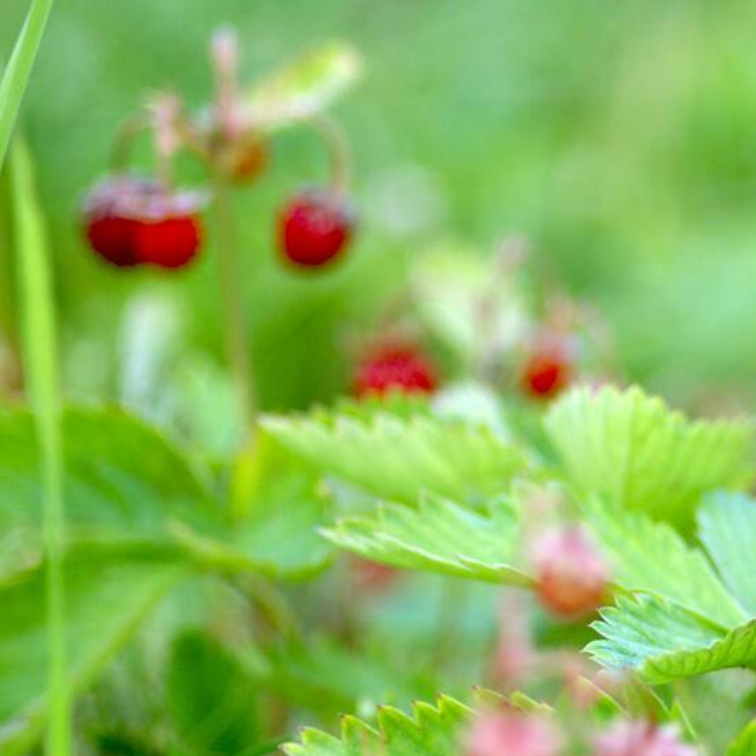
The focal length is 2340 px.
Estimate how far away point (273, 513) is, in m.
0.384
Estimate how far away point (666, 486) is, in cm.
35.2
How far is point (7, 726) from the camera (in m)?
0.347
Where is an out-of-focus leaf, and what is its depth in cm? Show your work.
Position in the image: (401, 451)
Edges: (260, 423), (520, 469)
Apparent span = √((520 - 260)² + (469 - 423)²) = 264 px
Actual span ≈ 4.0 cm
Depth = focal length × actual span / apparent span = 2340 × 4.0 / 264 = 35.5 cm
